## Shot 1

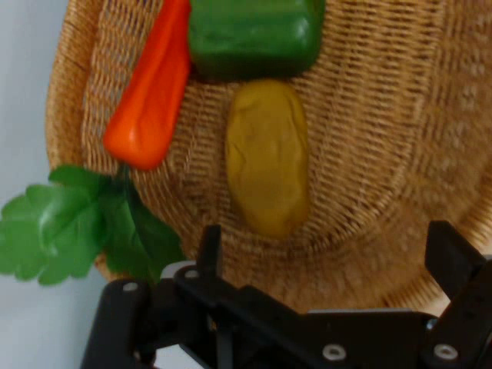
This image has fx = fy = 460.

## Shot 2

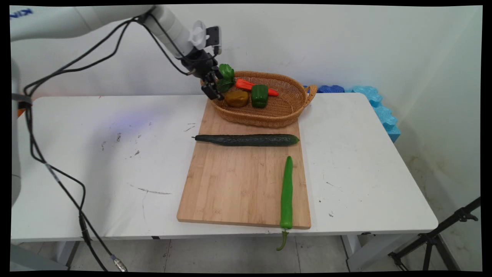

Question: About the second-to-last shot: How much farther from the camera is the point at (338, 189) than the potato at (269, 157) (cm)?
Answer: 3.9 cm

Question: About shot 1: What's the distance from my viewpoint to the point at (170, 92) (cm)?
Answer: 30.3 cm

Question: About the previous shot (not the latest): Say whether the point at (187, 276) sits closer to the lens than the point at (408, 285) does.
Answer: Yes

